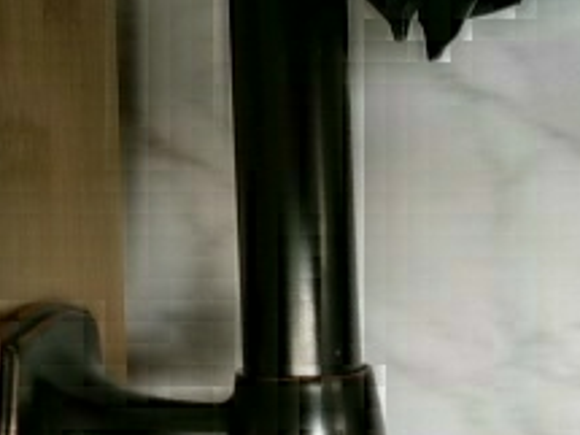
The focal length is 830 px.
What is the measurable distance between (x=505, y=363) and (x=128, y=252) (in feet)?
0.363

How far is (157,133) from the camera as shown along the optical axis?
241mm

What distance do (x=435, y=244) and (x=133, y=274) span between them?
87mm

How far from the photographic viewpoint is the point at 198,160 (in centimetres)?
24.0

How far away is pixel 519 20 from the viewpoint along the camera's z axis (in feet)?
0.765

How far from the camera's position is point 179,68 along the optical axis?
0.240 meters

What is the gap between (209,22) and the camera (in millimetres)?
240

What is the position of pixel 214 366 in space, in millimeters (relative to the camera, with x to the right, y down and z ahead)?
(-22, 43, 241)

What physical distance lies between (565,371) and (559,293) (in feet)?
0.070

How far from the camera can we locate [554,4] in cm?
23.3

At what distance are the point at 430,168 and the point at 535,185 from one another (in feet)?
0.095

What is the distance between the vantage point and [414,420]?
23.6cm

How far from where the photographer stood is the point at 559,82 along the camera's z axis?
23.3cm

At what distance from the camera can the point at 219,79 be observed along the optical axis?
23.9 cm

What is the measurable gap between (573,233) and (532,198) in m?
0.014

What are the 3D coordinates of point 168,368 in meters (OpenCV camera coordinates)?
(-0.035, 0.044, 0.241)

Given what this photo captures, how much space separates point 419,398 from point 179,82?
0.113 metres

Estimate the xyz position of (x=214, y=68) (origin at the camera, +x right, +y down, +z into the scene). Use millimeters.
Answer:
(-22, -43, 239)
